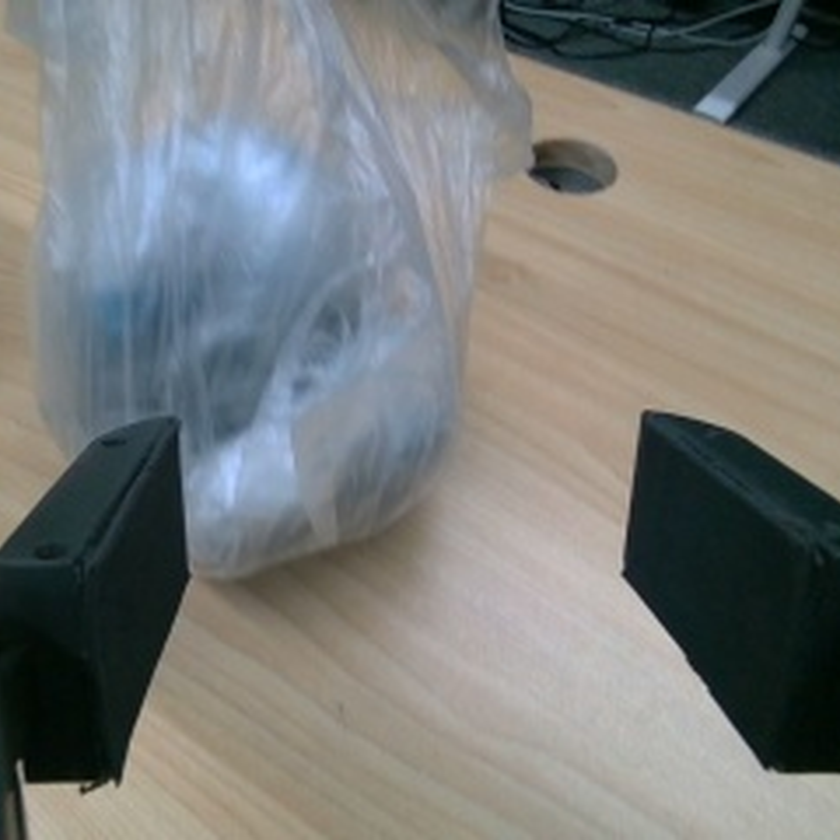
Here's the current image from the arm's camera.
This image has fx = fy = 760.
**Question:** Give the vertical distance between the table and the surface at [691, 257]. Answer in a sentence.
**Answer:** Relative to the table, the height of the surface at [691, 257] is 0.000 m.

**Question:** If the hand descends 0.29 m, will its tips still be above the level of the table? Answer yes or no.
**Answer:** no

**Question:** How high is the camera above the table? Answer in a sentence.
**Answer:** The camera is 0.237 m above the table.

